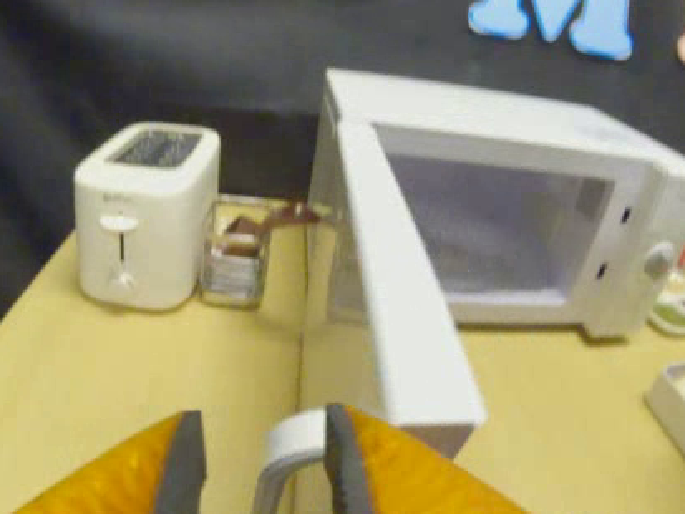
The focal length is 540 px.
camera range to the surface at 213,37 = 732 mm
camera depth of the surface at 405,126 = 462 mm
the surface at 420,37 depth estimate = 806 mm
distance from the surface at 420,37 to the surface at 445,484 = 847 mm
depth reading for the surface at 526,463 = 448 mm
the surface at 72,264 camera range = 607 mm
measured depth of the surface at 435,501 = 102 mm
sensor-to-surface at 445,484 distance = 108 mm
